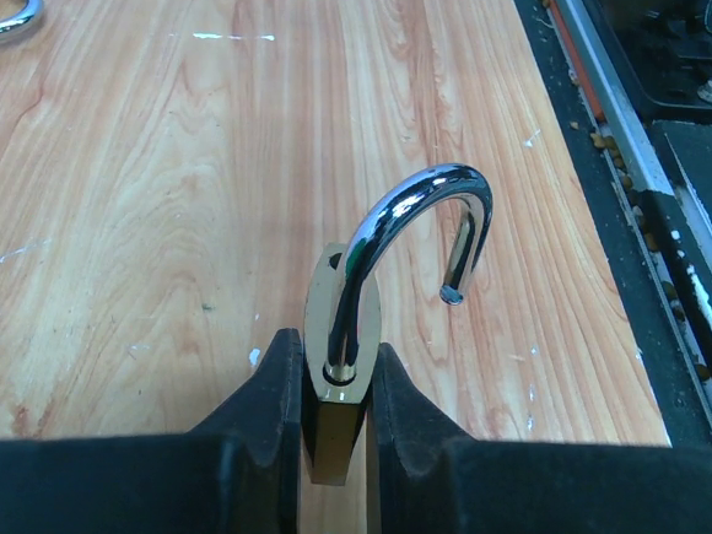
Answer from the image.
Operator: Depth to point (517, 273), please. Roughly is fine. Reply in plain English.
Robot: 207 millimeters from the camera.
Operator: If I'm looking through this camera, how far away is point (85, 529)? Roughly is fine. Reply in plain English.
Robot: It's roughly 31 millimeters from the lens.
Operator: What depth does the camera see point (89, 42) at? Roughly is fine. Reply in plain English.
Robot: I'd say 271 millimeters.
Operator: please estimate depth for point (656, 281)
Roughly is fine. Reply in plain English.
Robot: Around 233 millimeters.
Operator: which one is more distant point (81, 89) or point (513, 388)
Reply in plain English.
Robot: Point (81, 89) sits farther back.
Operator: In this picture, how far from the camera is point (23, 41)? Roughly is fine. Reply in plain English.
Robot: The camera is 267 millimeters from point (23, 41).
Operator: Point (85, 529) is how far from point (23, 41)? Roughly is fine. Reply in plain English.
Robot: My estimate is 309 millimeters.
